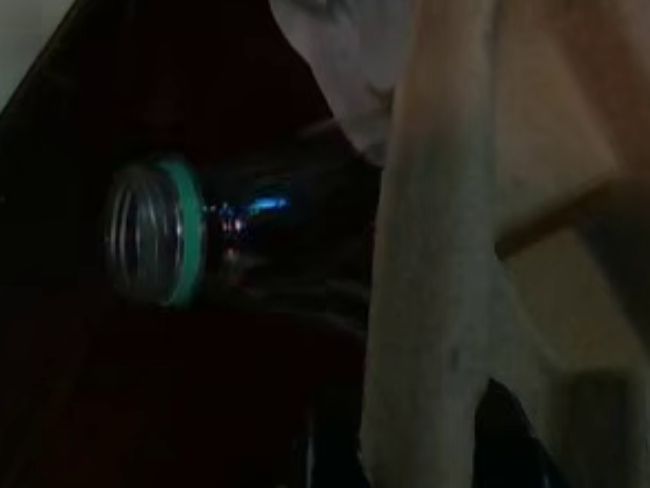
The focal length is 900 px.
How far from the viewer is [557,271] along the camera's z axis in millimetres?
133

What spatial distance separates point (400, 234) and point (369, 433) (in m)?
0.021

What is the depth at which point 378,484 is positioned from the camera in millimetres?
81

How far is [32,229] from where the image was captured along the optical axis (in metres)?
0.193

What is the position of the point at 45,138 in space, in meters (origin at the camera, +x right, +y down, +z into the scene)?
(-0.062, -0.023, 0.199)

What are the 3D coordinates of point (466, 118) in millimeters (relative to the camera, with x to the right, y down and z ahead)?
(16, -14, 99)

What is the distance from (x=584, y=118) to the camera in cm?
13.3

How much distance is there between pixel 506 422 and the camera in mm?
87

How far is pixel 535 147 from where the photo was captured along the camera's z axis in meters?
0.130

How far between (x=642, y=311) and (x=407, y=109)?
2.18 inches

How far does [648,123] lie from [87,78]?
13.0 cm

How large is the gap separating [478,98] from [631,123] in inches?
1.57

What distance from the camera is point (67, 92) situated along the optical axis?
0.672ft

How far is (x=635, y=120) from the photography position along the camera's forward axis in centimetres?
13.0

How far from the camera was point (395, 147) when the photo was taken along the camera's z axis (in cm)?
10.2

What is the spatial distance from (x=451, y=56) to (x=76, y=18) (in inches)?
5.24

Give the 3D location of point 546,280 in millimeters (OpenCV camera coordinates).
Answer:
(33, 5, 132)
